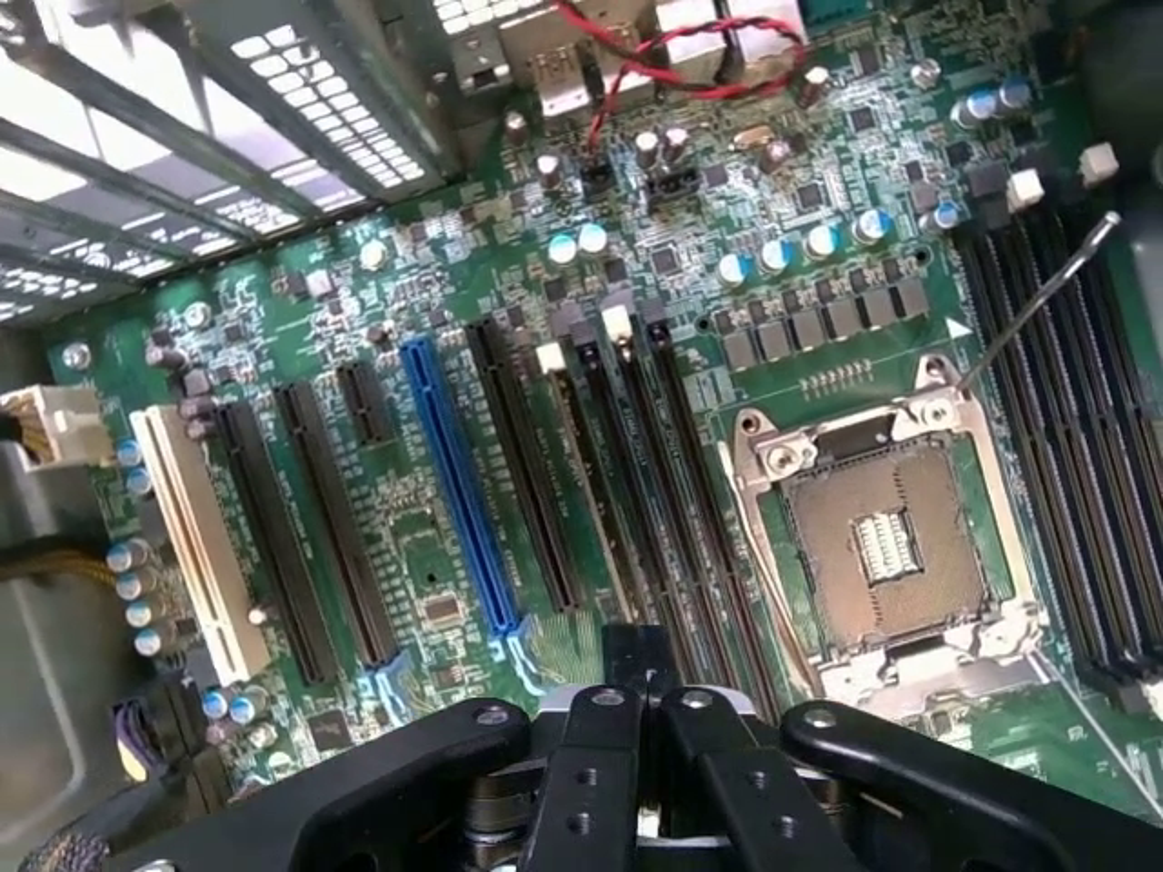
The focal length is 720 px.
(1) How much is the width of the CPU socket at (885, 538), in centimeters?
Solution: ~7.7 centimeters
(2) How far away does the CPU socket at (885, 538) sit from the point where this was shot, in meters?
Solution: ~0.213 meters
